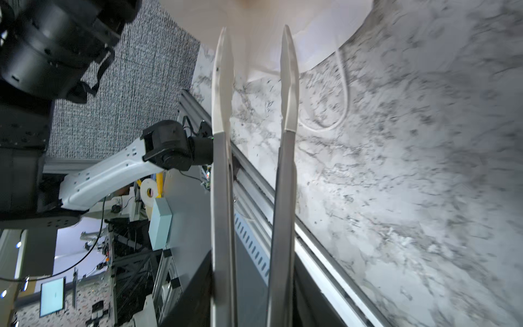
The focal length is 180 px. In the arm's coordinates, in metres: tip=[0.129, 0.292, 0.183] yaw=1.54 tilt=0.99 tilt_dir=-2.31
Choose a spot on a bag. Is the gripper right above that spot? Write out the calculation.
Bag: pixel (324, 23)
Where the gripper would land: (365, 215)
Offset right in the image ≈ -0.032 m
Offset up in the image ≈ 0.235 m
Image right, in the arm's axes = (cos(yaw), sin(yaw)) = (cos(1.54), sin(1.54)) = (0.031, 1.000)
Image up, in the arm's axes = (-sin(yaw), cos(yaw)) = (-1.000, 0.031)
Move = offset right × image right + offset up × image up = -0.032 × (0.031, 1.000) + 0.235 × (-1.000, 0.031) = (-0.236, -0.025) m
Goal = tip + move = (0.129, 0.292) + (-0.236, -0.025) = (-0.107, 0.267) m
Length of the move = √((-0.236)² + (-0.025)²) = 0.237 m
Lined up (within 0.02 m)? 0.237 ≥ 0.02, so no
